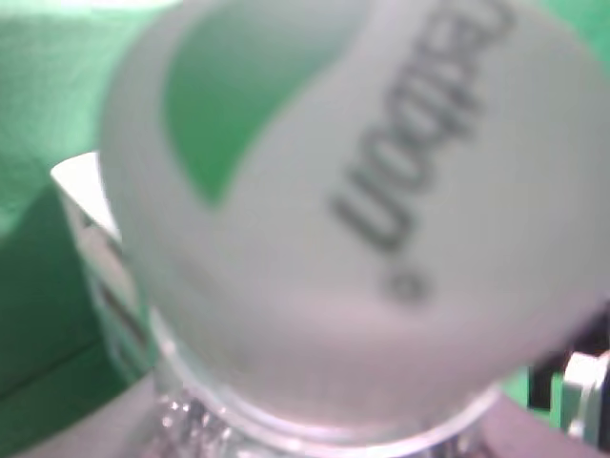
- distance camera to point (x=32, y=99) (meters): 0.485
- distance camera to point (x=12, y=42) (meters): 0.451
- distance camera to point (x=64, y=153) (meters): 0.531
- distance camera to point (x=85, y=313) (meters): 0.646
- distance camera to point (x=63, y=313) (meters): 0.621
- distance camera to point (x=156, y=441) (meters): 0.063
